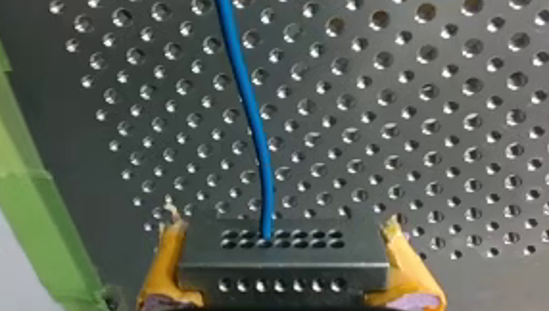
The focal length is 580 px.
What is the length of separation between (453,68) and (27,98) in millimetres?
221

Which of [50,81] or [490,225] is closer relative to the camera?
[50,81]

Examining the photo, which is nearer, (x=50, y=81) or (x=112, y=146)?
(x=50, y=81)

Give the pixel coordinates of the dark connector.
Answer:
(285, 265)

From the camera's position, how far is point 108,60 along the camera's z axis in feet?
0.959

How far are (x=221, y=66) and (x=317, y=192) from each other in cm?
9.1

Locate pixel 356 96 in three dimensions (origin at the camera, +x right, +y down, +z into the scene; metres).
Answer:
(0.041, -0.029, 0.289)

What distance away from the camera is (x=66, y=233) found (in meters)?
0.367

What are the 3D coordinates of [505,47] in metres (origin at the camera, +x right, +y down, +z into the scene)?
(0.106, -0.050, 0.267)

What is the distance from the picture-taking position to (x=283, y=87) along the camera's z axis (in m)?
0.294

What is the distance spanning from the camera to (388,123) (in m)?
0.299

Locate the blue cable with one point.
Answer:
(244, 81)

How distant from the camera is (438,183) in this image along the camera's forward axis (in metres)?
0.315

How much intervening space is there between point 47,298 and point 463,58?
0.323m

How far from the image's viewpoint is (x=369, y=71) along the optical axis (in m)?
0.281

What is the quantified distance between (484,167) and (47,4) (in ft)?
0.771

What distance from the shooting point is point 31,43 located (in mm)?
292

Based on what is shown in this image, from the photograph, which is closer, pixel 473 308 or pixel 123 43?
pixel 123 43

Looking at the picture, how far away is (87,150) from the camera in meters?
0.327
